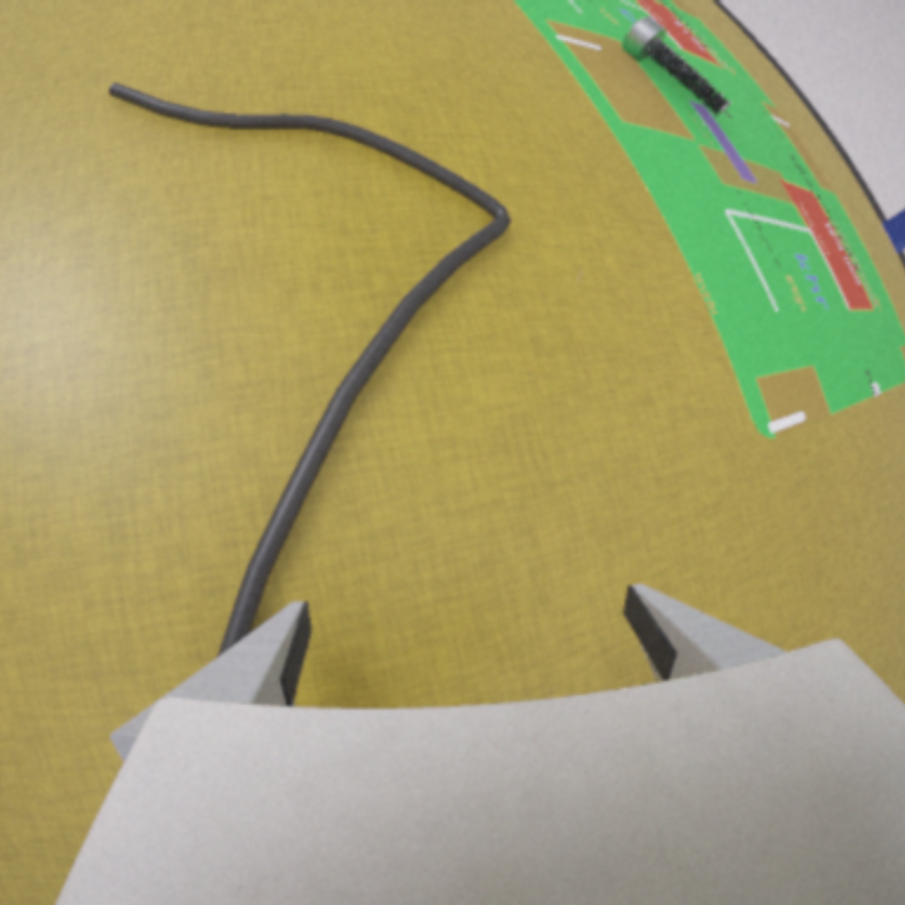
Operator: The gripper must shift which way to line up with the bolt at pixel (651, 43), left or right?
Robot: From what I can see, right.
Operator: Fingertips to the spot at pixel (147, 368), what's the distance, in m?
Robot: 0.094 m away.
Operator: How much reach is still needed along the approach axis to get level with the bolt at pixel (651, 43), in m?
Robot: The bolt at pixel (651, 43): 0.188 m.
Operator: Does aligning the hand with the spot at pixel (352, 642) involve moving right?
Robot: No.
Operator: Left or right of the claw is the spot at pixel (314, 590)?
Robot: Left for the spot at pixel (314, 590).
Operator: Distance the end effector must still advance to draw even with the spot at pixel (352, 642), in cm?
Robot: Still 0.9 cm.
